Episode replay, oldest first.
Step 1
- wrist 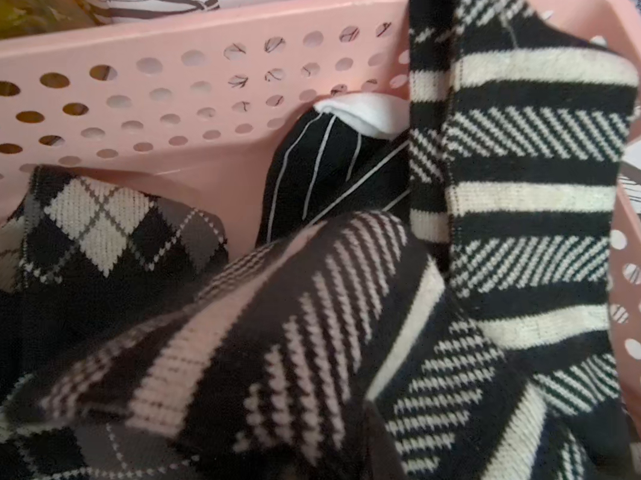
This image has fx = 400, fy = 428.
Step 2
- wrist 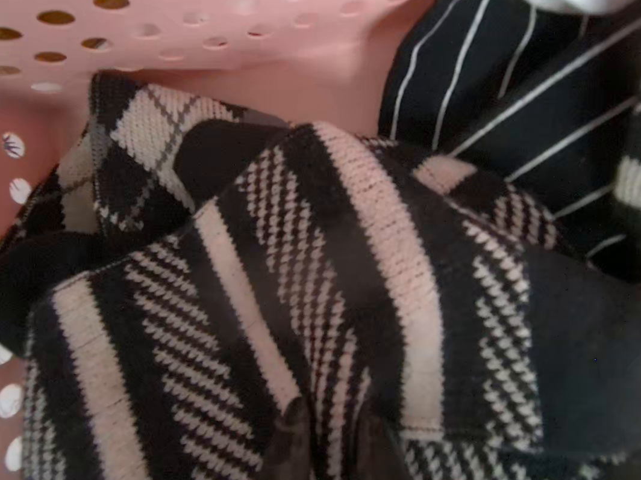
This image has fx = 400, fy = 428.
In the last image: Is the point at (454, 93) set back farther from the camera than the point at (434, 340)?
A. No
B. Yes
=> B
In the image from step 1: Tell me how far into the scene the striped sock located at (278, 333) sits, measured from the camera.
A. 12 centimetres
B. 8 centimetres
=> B
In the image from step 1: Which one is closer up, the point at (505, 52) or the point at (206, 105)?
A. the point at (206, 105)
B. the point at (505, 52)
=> B
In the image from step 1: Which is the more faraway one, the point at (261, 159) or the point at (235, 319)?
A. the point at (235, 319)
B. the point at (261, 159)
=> B
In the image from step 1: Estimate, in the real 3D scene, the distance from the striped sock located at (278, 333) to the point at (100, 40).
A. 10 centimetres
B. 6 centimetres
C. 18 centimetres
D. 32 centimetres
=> A
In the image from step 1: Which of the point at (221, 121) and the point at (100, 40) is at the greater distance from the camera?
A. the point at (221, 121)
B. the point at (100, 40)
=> A
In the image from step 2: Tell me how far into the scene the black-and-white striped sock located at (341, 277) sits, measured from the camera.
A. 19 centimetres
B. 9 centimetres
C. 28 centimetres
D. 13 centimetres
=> B
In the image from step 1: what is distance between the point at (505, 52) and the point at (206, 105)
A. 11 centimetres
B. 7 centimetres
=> A
